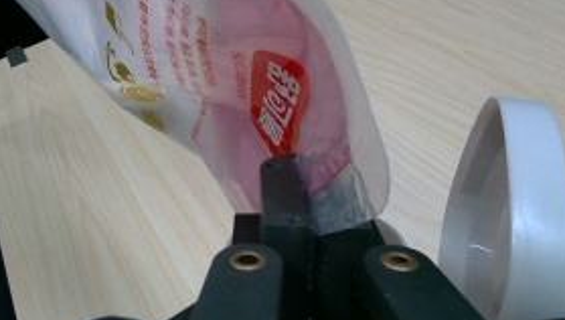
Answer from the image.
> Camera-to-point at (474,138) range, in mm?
140 mm
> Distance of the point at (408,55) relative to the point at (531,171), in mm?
351 mm
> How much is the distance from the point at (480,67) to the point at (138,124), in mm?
313 mm
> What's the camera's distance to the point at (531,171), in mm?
92 mm
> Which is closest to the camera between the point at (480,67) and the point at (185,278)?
the point at (185,278)
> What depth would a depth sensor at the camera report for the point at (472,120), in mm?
353 mm
